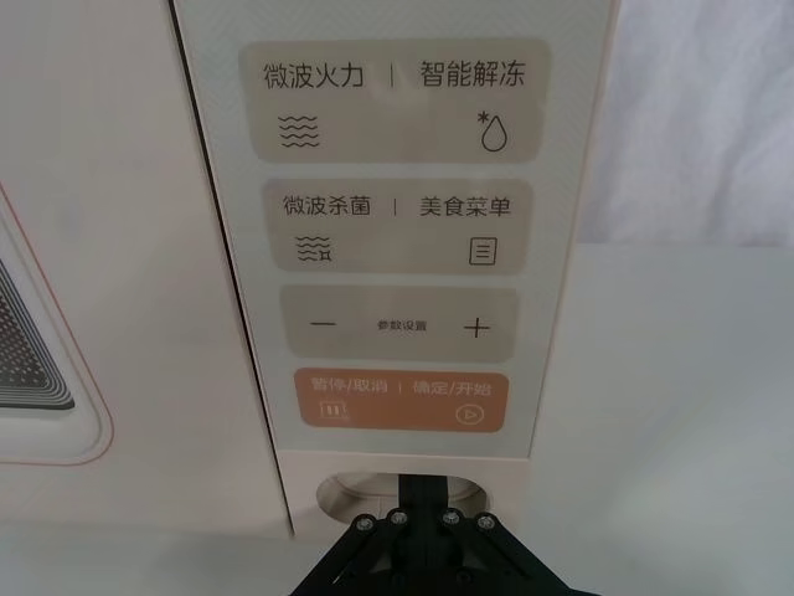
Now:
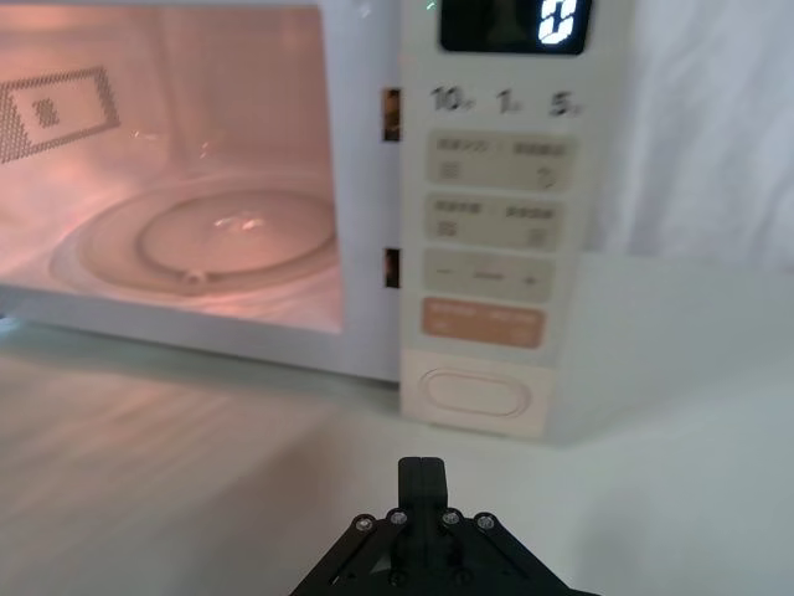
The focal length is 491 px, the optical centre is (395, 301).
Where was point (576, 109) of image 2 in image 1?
out of view
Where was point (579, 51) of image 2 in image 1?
out of view
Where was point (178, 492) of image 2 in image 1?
out of view
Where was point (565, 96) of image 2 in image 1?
out of view
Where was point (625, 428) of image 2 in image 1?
[624, 497]
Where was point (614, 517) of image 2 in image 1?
out of view
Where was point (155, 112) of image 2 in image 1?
out of view
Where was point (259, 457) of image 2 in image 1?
out of view
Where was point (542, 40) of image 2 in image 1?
out of view
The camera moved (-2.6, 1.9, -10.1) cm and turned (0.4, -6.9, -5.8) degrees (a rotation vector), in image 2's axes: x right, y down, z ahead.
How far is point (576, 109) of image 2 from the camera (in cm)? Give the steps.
Same point in image 1: out of view, so can't triangulate
Depth by eye ≈ 17.8 cm
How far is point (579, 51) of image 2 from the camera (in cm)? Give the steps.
Same point in image 1: out of view, so can't triangulate
Depth by eye ≈ 16.8 cm
